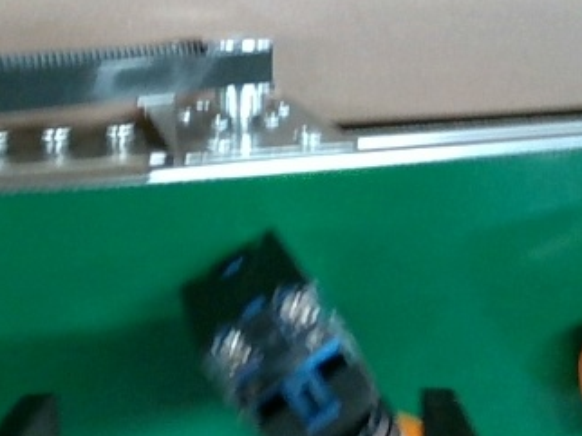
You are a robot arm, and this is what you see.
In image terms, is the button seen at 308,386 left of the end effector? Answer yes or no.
No.
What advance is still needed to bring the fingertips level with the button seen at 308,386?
0.6 centimeters.
